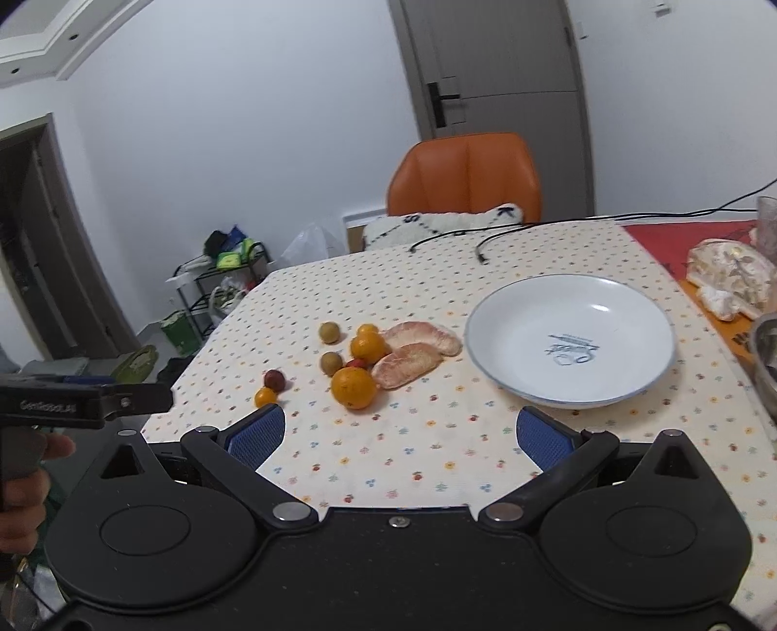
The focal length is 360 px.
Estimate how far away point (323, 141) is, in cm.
168.9
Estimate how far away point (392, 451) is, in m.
0.290
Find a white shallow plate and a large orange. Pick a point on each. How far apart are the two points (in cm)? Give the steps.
White shallow plate: pixel (562, 340), depth: about 34.8 cm
Large orange: pixel (354, 389), depth: about 32.5 cm
Offset in the image plane: about 21.3 cm
Depth offset = 34.8 - 32.5 = 2.3 cm
Straight-line distance = sqrt(offset in the image plane^2 + depth offset^2) = sqrt(21.3^2 + 2.3^2) = 21.4 cm
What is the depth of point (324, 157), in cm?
174.0
